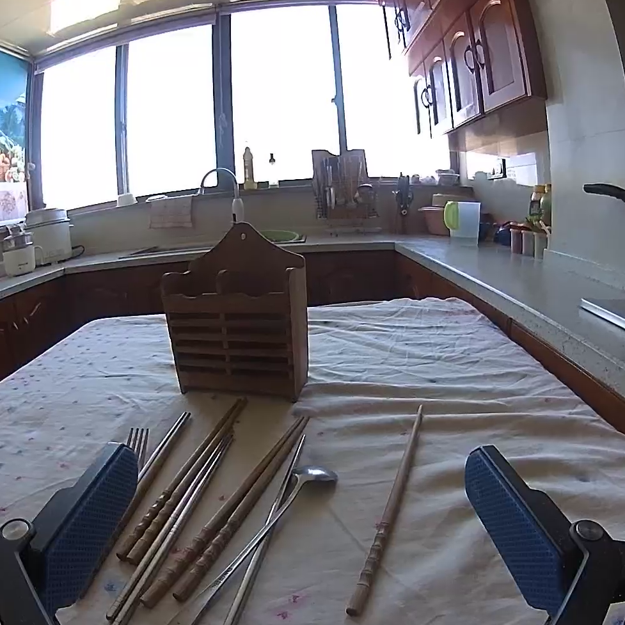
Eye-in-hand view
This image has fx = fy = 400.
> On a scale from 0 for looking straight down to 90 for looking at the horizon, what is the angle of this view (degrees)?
75
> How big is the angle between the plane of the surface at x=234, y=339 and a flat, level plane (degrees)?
90
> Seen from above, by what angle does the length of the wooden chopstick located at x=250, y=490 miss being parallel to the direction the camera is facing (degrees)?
50
